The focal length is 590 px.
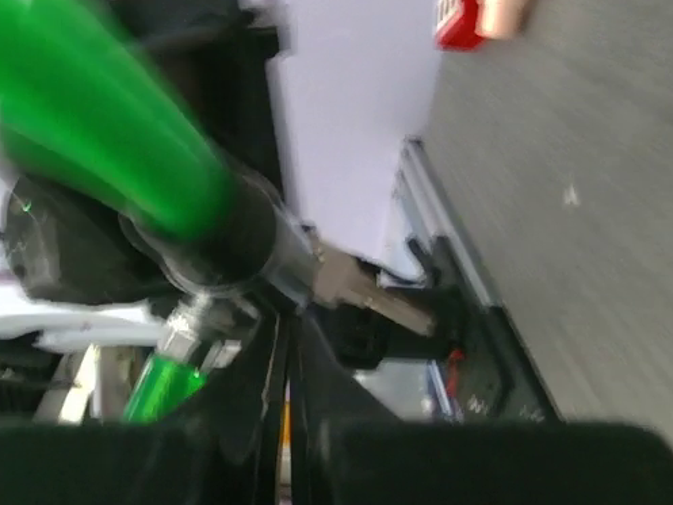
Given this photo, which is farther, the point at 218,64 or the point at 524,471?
the point at 218,64

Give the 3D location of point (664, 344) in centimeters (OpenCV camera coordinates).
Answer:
(13.6, 3.8, 25.1)

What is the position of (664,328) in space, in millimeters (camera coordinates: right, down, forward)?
(136, 32, 252)

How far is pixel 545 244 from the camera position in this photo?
14.15 inches

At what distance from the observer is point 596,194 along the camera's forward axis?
1.014ft

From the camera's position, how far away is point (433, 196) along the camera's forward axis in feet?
1.949

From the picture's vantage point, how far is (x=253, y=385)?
0.092 m

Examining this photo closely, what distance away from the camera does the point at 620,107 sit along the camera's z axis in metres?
0.294

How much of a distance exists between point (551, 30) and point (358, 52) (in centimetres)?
33.0

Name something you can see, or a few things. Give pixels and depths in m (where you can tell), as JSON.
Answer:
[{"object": "green cable lock", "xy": [115, 104]}, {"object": "silver key", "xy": [359, 284], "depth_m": 0.448}]

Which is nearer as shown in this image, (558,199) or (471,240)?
(558,199)

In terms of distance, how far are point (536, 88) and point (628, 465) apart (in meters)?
0.387

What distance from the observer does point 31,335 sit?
43.6 centimetres

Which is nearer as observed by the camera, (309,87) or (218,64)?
(218,64)

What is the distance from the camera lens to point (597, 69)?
1.035ft

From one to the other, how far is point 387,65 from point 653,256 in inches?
18.80

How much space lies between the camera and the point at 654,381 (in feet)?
0.835

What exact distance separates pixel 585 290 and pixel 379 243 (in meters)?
0.502
